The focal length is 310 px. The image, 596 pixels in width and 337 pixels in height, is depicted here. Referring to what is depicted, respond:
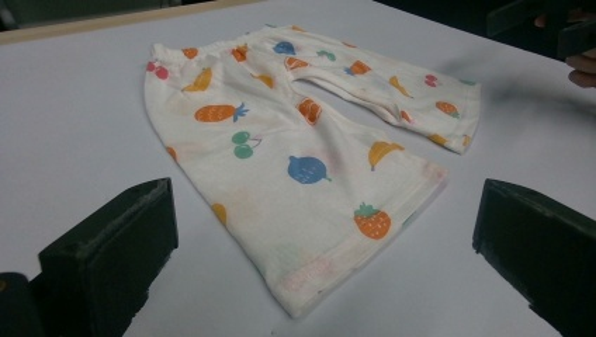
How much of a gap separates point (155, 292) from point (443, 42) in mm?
502

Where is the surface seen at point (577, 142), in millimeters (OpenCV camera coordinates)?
(278, -26, 301)

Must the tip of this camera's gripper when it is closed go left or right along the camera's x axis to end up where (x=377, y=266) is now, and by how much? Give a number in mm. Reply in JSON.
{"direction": "right", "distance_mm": 36}

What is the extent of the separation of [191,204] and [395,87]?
0.251 m

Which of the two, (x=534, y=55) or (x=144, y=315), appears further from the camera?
(x=534, y=55)

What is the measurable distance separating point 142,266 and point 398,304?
0.135 m

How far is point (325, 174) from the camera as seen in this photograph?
0.220 metres

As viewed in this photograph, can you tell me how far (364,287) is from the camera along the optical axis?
0.163 meters

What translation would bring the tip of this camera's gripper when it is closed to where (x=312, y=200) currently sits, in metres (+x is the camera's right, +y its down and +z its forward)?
(0.000, 0.013, 0.087)

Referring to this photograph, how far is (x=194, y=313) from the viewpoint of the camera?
0.467 feet

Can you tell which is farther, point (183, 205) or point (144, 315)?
point (183, 205)

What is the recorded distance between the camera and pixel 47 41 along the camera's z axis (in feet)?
1.045

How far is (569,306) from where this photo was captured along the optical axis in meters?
0.061

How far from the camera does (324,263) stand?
0.550 feet

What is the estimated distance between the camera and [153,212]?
73 mm

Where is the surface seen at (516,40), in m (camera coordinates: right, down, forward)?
(0.372, -0.219, 0.515)

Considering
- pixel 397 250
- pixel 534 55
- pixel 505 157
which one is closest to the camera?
pixel 397 250

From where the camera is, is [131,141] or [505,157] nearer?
[131,141]

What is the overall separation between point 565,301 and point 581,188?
0.261 metres

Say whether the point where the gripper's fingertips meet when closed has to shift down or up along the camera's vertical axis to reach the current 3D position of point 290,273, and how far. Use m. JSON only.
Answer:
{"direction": "down", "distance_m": 0.048}

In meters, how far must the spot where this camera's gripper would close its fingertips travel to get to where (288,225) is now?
0.077

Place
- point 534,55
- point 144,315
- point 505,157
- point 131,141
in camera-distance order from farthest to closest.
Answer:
point 534,55, point 505,157, point 131,141, point 144,315

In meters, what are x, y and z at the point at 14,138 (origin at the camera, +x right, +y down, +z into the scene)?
(-0.197, -0.021, 0.211)

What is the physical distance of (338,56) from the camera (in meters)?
0.375

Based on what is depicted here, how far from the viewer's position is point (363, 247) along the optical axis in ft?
0.584

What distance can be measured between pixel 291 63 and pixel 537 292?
0.293 m

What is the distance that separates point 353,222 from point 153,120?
0.173 meters
